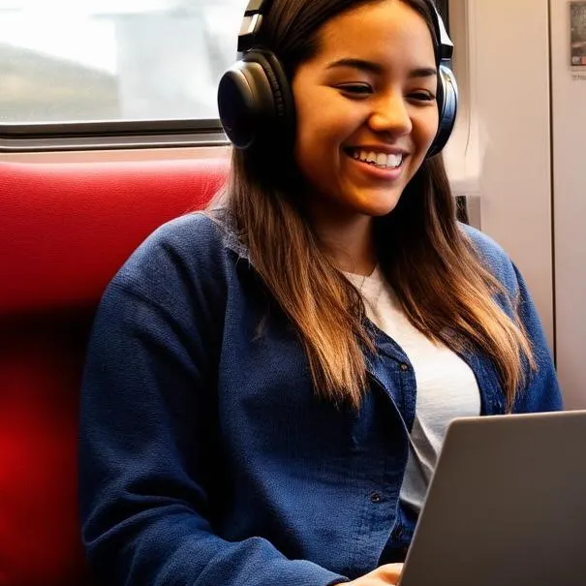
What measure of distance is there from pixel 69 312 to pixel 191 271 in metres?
0.24

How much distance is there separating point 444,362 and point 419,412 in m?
0.08

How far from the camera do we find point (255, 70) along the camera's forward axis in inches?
54.9

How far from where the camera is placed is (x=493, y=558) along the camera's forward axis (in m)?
1.06

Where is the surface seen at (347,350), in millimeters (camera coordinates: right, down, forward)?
(64, 67, 1380)

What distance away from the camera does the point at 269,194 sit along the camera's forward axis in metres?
1.47

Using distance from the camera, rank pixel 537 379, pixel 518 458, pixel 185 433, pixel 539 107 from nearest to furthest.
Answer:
pixel 518 458
pixel 185 433
pixel 537 379
pixel 539 107

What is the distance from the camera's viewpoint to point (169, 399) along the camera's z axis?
1.36 metres

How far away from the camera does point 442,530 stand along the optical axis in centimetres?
101

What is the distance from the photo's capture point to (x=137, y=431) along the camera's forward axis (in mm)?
1341

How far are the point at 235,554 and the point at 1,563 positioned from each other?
0.40 metres

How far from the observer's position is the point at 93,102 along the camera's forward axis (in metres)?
2.04

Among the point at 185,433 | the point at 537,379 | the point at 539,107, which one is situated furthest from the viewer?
the point at 539,107

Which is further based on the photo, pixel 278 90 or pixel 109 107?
pixel 109 107

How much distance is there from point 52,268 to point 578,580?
786mm

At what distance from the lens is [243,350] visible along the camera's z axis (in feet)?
4.52

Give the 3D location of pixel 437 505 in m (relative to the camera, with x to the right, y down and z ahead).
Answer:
(0.12, 0.18, 0.99)

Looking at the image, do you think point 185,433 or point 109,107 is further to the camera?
point 109,107

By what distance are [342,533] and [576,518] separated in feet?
1.18

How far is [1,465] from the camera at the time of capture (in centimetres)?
152

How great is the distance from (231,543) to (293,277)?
13.0 inches

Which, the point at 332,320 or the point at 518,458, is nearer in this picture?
the point at 518,458

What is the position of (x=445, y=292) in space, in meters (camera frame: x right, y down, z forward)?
(0.20, 0.00, 1.54)
